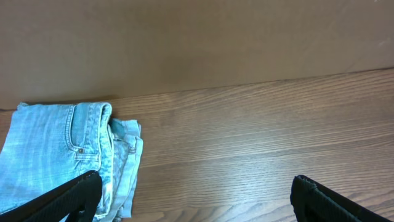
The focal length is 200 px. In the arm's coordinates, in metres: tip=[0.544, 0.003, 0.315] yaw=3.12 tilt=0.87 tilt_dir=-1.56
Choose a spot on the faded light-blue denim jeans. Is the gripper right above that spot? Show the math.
Faded light-blue denim jeans: pixel (43, 148)
Spot straight below the gripper: (203, 194)
Gap right in the picture ≈ -0.315 m
Gap up in the picture ≈ 0.081 m
Picture right, in the arm's axes = (cos(yaw), sin(yaw)) = (cos(3.12), sin(3.12)) = (-1.000, 0.022)
Picture up, in the arm's axes = (-sin(yaw), cos(yaw)) = (-0.022, -1.000)
Move = gap right * picture right + gap up * picture up = -0.315 * (-1.000, 0.022) + 0.081 * (-0.022, -1.000) = (0.313, -0.088) m
Goal = tip + move = (0.544, 0.003) + (0.313, -0.088) = (0.857, -0.085) m
Distance to move = sqrt(0.313^2 + (-0.088)^2) = 0.325 m
Lined up (within 0.02 m)? 0.325 >= 0.02, so no
